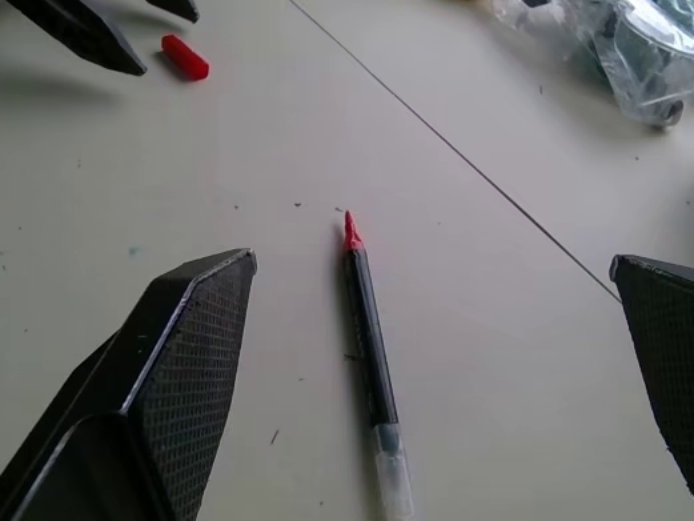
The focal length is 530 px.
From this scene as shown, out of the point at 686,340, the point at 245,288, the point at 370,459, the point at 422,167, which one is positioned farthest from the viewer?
the point at 422,167

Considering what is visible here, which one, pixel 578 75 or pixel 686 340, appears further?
pixel 578 75

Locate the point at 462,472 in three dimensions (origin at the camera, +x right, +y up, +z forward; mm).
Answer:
(46, -84, 210)

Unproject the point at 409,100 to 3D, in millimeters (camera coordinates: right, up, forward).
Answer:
(46, 118, 384)

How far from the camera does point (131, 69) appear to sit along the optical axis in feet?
0.926

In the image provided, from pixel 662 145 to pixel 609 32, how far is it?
0.364 ft

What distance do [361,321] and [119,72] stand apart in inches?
7.95

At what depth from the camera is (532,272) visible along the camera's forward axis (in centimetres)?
30.3

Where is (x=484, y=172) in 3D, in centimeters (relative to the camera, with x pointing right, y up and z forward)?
(9.3, 6.0, 35.3)

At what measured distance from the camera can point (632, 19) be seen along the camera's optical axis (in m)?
0.437

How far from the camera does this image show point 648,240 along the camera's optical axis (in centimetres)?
34.9

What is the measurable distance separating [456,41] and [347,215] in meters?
0.277

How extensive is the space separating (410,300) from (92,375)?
0.682 feet

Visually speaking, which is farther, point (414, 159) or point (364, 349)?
point (414, 159)

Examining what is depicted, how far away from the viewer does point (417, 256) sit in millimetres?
283

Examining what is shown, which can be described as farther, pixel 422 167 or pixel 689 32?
pixel 689 32

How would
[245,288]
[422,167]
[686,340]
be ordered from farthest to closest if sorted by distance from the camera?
1. [422,167]
2. [245,288]
3. [686,340]

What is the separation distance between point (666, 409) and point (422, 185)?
252mm

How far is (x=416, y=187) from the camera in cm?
32.3

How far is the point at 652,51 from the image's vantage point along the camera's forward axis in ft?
1.422

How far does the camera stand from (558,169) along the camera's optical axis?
1.249 feet

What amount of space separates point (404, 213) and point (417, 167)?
0.048 meters

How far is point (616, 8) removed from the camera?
0.445 meters
